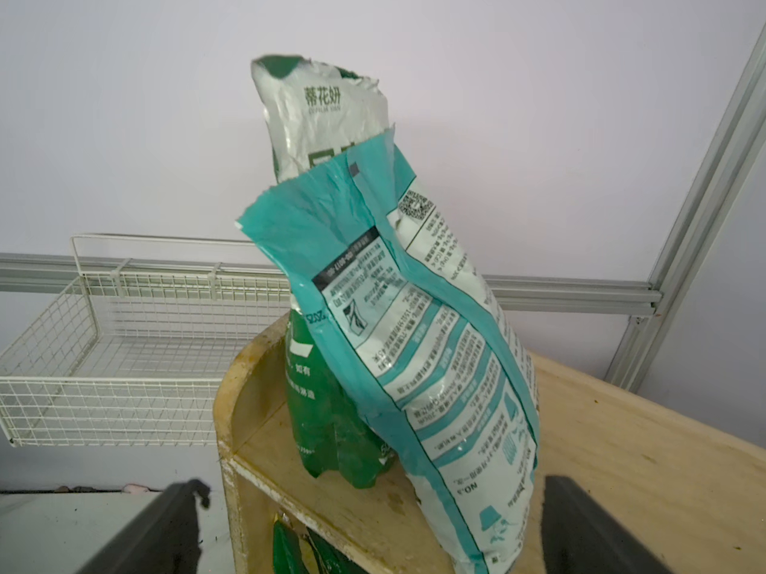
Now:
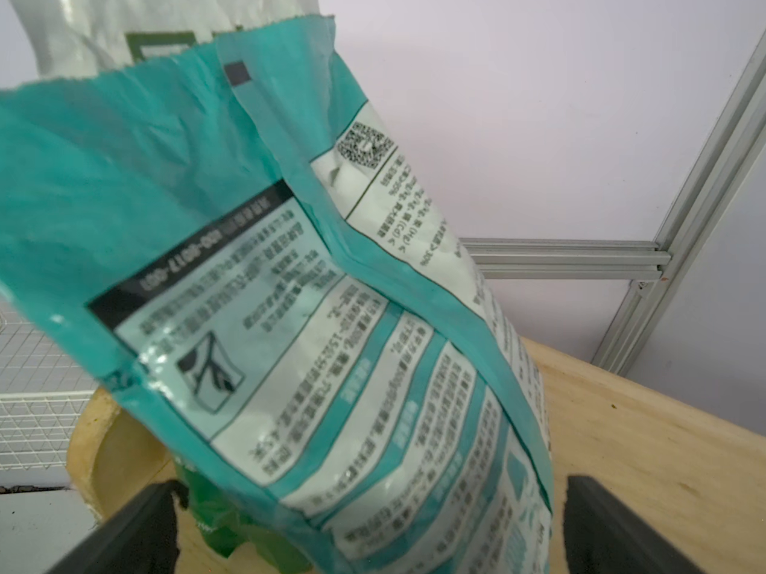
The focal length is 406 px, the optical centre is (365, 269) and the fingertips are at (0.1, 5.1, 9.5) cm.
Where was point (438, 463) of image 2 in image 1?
[463, 382]
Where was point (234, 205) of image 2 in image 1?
[353, 239]
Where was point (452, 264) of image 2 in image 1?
[470, 279]
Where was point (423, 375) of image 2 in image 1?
[454, 337]
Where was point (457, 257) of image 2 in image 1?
[474, 275]
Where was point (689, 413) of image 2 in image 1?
[656, 409]
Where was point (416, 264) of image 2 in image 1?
[448, 279]
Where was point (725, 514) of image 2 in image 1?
[675, 476]
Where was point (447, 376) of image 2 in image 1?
[468, 340]
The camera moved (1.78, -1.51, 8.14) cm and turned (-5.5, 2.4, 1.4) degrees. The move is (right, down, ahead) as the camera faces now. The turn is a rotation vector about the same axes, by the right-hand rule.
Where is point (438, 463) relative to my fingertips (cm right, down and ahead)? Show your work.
Match in image 1: (463, 382)
Lens distortion: small
With the camera's turn undone = (463, 382) rotated by (5.5, -2.4, -1.4) degrees = (445, 338)
Shift in y = 338 − 463 = -125 px
Pixels from centre = 338 − 269 = 69 px
Depth = (focal length × move down − pixels from centre × move ahead) / shift = (406 × (-1.51) − 69 × 8.14) / (-125) = (-613.06 − 561.66) / (-125) = -1174.72 / (-125) = 9.4 cm
Right of the camera ≈ 1.7 cm
Down from the camera ≈ 4.2 cm
From the fingertips = (right, down, depth) − fingertips = (1.7, 4.2, 9.4) − (0.1, 5.1, 9.5) = (1.6, -0.9, -0.1) cm
Between the fingers? yes
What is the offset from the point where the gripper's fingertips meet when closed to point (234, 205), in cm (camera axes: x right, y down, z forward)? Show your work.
Match in image 1: (353, 239)
Lens distortion: small
With the camera's turn undone = (353, 239) rotated by (5.5, -2.4, -1.4) degrees = (334, 200)
Shift in x = 334 − 234 = 100 px
Pixels from centre = 334 − 365 = -31 px
Depth = (focal length × move right − pixels from centre × move ahead) / shift = (406 × 1.78 − (-31) × 8.14) / 100 = (722.68 − (-252.34)) / 100 = 975.02 / 100 = 9.8 cm
Right of the camera = (x − centre x) × depth / focal length = (234 − 365) × 9.8 / 406 = -3.2 cm
Down from the camera = (y − centre y) × depth / focal length = (205 − 269) × 9.8 / 406 = -1.5 cm
From the fingertips = (right, down, depth) − fingertips = (-3.2, -1.5, 9.8) − (0.1, 5.1, 9.5) = (-3.3, -6.6, 0.3) cm
Between the fingers? no
